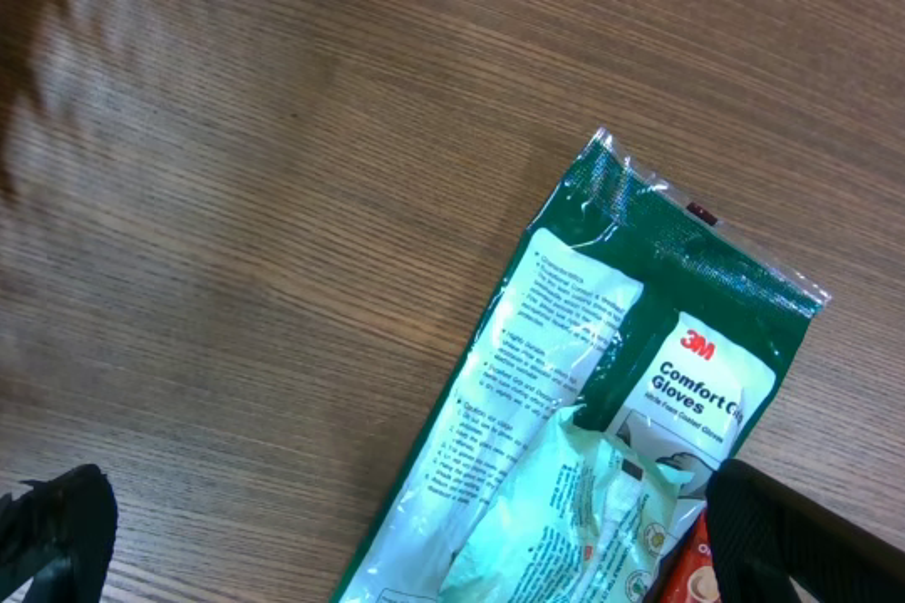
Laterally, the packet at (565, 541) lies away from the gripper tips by 5.3 cm right.
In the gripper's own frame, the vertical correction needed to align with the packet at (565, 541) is 9.3 cm down.
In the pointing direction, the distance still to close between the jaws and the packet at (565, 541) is 6.9 cm.
